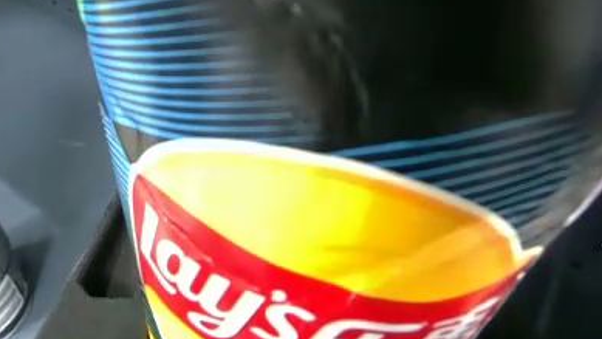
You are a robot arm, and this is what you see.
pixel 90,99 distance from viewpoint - 16.4 in.
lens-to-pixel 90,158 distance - 15.2 in.
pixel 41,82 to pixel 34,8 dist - 4.2 in.
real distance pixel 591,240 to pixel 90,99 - 15.0 in.
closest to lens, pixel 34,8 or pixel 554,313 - Pixel 554,313.
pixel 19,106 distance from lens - 15.9 in.
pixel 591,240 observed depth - 13.1 in.
